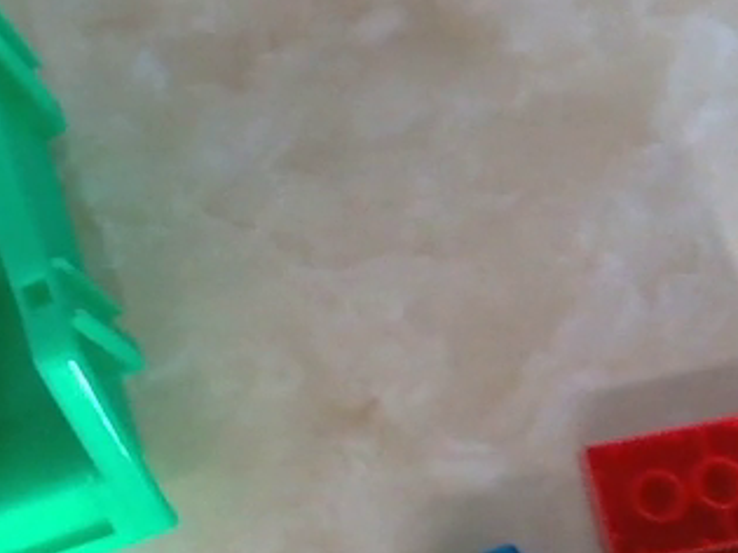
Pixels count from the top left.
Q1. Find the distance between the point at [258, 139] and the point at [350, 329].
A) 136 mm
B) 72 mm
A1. B) 72 mm

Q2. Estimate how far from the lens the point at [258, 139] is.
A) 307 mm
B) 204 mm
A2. A) 307 mm

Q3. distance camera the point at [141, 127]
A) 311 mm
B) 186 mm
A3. A) 311 mm

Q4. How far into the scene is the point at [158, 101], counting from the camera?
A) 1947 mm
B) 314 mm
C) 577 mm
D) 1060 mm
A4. B) 314 mm

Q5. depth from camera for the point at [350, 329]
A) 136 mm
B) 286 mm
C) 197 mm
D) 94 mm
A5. B) 286 mm

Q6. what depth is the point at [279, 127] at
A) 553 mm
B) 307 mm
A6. B) 307 mm

